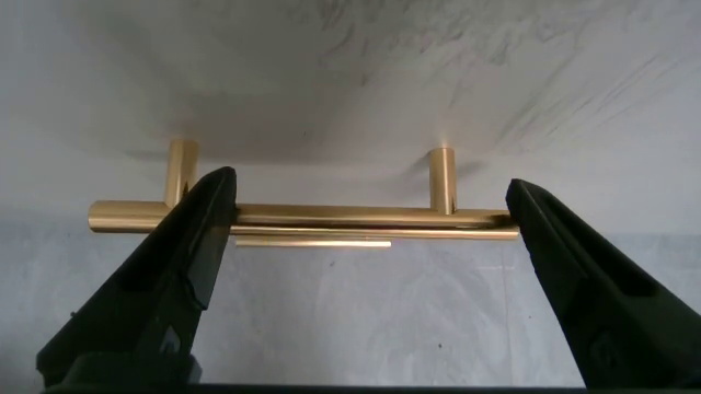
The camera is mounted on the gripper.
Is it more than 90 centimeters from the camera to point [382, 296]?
no

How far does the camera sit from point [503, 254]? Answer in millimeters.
511 millimeters

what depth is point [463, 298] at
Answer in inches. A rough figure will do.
20 inches

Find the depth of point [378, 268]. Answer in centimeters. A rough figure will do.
50 centimeters

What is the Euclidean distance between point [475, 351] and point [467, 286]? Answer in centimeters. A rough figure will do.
10 centimeters

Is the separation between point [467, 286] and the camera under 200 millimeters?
no

